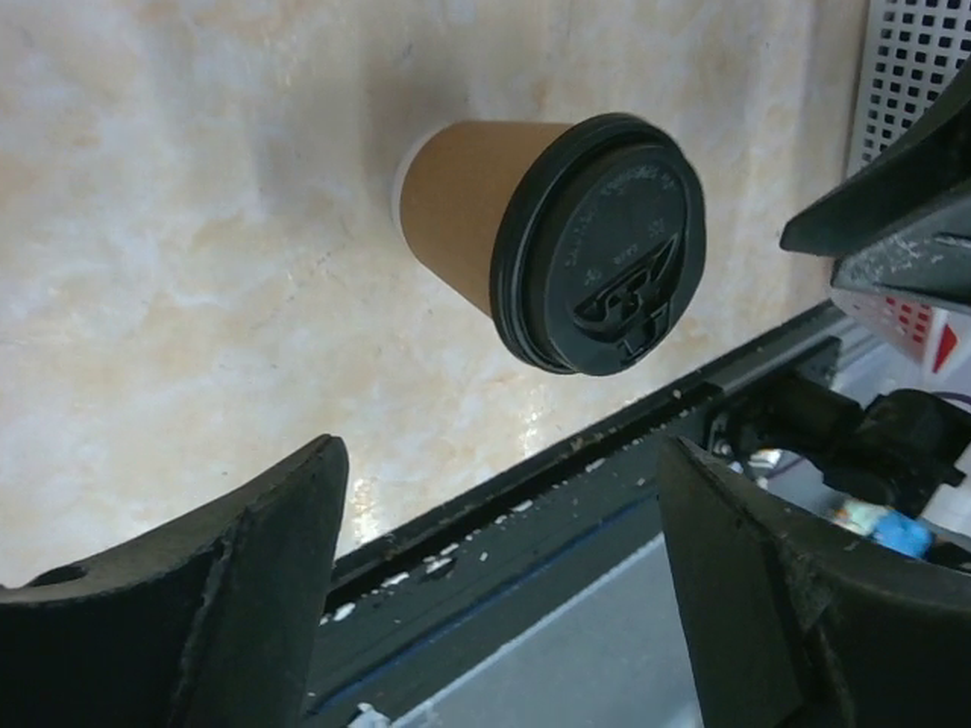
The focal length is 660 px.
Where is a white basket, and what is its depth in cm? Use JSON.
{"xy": [924, 31], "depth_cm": 39.9}
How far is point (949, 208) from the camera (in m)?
0.220
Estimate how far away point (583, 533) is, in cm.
47.3
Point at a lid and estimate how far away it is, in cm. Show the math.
Location: (603, 238)
Edges: (541, 368), (660, 130)
Size in the image = sqrt((660 - 541)**2 + (368 - 130)**2) = 266 px
Physical size ~ 8.5 cm
Depth = focal length * physical size / size in the image = 660 * 8.5 / 266 = 21.1 cm
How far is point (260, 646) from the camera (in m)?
0.095
